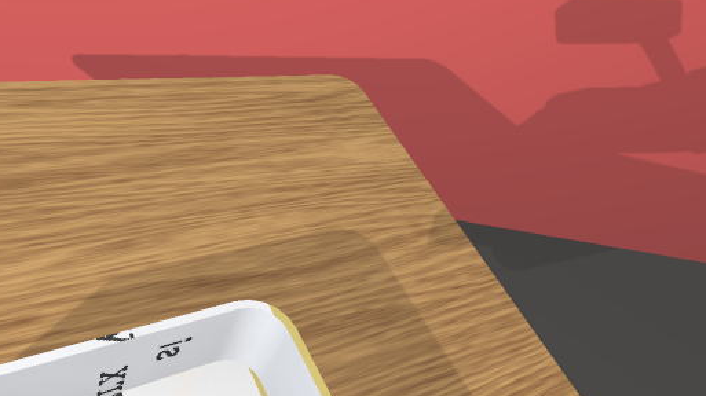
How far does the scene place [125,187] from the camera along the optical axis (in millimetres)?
240

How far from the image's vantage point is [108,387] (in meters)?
0.178

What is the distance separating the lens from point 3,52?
1.920 ft

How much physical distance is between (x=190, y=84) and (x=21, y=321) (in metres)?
0.143

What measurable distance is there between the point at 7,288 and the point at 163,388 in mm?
61

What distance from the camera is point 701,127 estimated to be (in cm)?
77.6

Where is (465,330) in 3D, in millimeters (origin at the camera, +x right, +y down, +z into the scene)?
(46, 54, 255)

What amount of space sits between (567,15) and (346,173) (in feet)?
1.443

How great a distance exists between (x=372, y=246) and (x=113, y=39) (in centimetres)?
43.8

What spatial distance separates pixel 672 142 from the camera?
790mm

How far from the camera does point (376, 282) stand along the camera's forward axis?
25.5cm

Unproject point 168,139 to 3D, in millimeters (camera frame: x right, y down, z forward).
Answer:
(-80, -26, 266)

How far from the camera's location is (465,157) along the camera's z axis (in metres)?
0.767

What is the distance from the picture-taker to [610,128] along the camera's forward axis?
75.9 cm

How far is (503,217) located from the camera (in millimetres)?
866

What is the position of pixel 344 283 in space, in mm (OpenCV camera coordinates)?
(-3, 35, 248)

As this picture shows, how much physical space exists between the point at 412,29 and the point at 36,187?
0.464 metres
